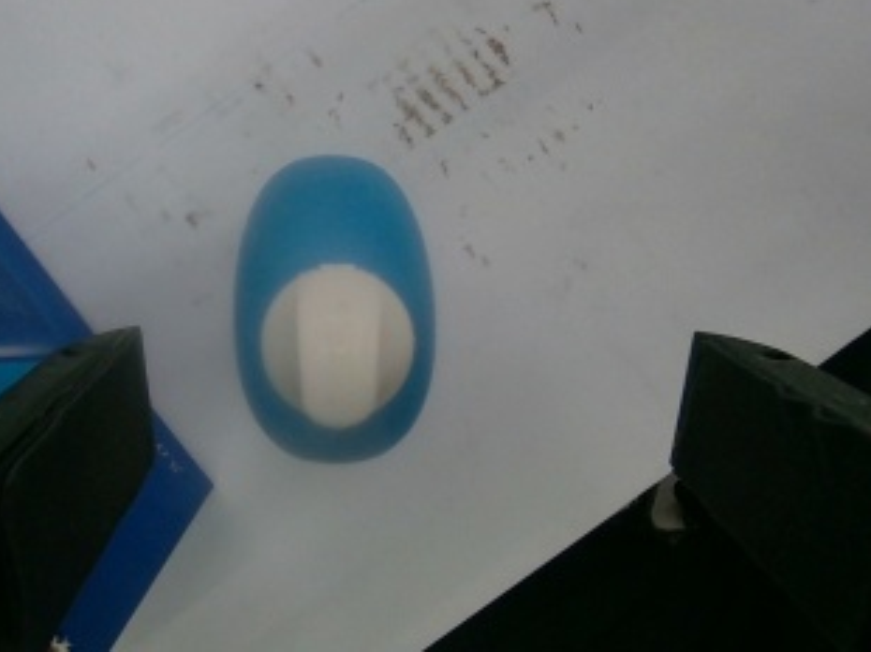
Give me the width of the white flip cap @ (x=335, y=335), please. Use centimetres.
3.2 cm
